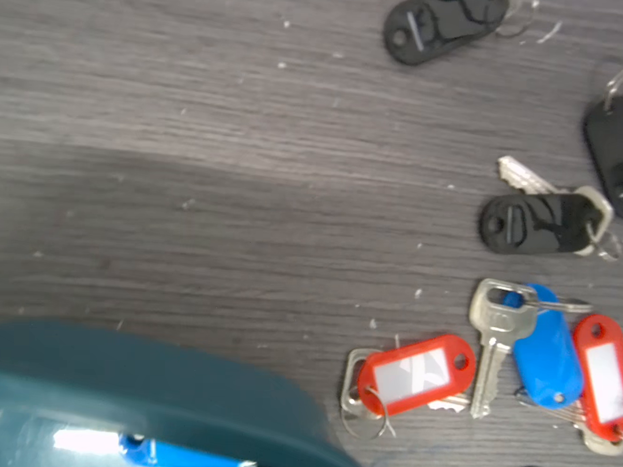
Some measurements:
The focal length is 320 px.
Query: If your gaze crosses the photo side to side and lands on the blue tag seen at [549, 369] earlier than the red-tagged key seen at [427, 371], which edge is it heading toward, right or left?
(A) left (B) right
Result: A
Query: Listing them left to right as the camera sees them, which should I name first, the red-tagged key seen at [427, 371] or the blue tag seen at [549, 369]?
(A) the blue tag (B) the red-tagged key
Result: B
